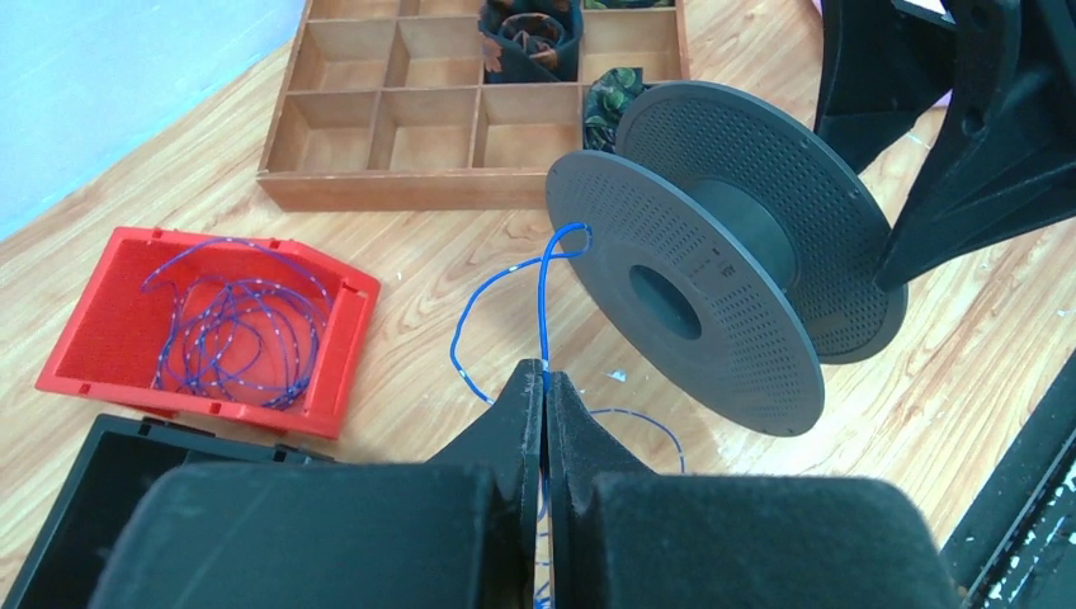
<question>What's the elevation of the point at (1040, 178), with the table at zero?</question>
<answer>0.230 meters</answer>
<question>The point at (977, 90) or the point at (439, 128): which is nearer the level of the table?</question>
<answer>the point at (439, 128)</answer>
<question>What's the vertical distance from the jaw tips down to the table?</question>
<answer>0.248 meters</answer>
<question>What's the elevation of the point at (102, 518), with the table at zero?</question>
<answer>0.053 meters</answer>
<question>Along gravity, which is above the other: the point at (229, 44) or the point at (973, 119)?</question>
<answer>the point at (973, 119)</answer>
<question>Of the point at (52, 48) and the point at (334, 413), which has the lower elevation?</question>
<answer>the point at (334, 413)</answer>
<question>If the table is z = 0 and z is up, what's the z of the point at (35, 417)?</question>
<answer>0.000 meters</answer>
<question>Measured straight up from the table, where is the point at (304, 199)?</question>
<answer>0.019 meters</answer>
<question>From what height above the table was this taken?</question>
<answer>0.392 meters</answer>
